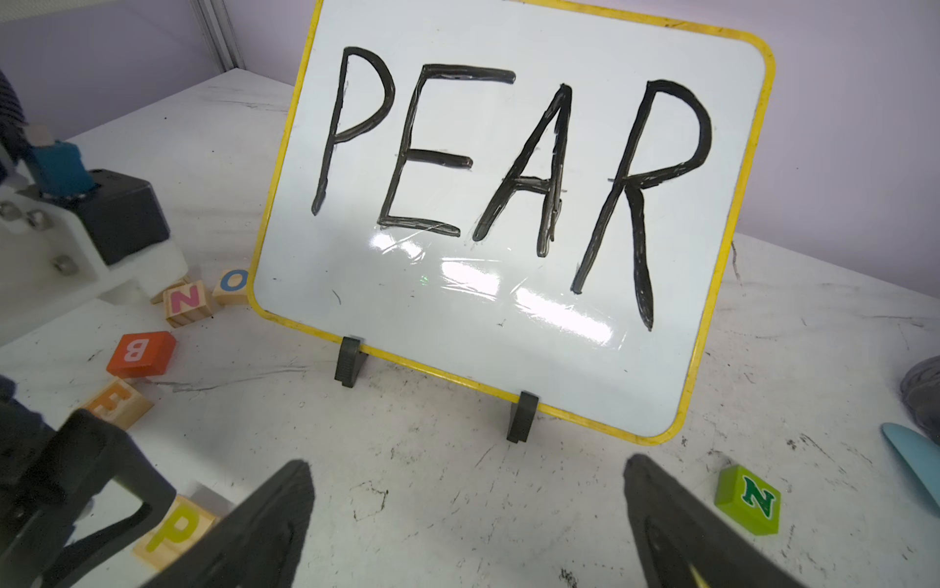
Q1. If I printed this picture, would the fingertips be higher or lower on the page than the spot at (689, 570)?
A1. Higher

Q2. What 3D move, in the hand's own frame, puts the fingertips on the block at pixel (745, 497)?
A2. Right 196 millimeters / down 138 millimeters / forward 84 millimeters

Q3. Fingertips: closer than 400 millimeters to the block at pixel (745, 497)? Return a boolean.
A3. True

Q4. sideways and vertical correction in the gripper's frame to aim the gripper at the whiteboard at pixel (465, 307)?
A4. Left 1 millimeter, down 38 millimeters

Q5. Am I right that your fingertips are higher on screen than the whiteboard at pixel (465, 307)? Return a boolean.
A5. False

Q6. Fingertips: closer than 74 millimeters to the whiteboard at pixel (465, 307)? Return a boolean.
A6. False

